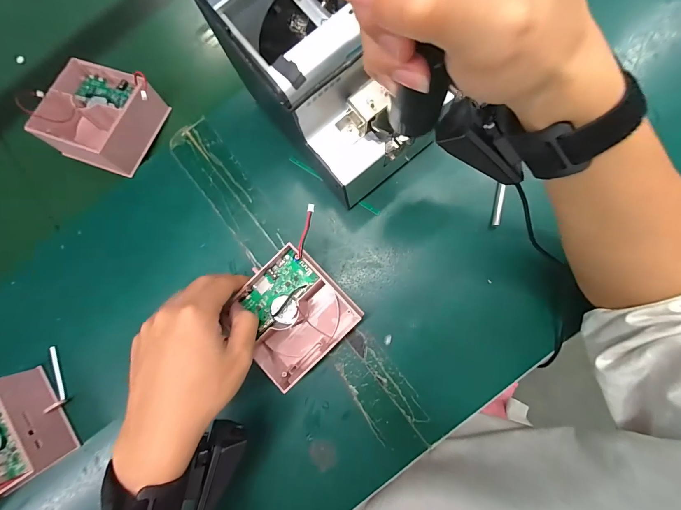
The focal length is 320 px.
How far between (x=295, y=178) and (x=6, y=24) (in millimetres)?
443

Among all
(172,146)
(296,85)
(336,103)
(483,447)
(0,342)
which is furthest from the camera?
(0,342)

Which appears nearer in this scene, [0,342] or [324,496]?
[324,496]

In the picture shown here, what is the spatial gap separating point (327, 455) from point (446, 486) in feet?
0.39

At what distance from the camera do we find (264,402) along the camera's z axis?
0.35m

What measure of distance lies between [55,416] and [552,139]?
0.51 metres

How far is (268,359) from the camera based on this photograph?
332mm

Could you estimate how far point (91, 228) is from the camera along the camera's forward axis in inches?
14.81

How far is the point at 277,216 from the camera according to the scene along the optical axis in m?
0.36

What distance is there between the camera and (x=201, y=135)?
37.5 cm

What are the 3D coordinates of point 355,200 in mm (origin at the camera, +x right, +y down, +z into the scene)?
(16, -59, 343)

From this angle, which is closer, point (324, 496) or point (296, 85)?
point (296, 85)

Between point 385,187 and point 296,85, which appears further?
point 385,187

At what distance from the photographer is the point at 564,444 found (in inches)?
10.76

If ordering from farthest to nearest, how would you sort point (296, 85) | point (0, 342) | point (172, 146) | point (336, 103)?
point (0, 342)
point (172, 146)
point (336, 103)
point (296, 85)

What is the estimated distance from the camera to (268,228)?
0.36 metres

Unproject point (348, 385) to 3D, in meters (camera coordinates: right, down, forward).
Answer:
(0.009, 0.138, 0.334)

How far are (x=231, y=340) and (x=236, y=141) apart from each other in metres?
0.23

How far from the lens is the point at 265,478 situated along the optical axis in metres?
0.33

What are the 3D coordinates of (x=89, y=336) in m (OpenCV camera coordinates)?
(-0.298, 0.097, 0.376)

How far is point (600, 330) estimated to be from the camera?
0.26 m

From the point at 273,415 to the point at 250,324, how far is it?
5.39 inches

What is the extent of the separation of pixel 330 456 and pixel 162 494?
170 mm
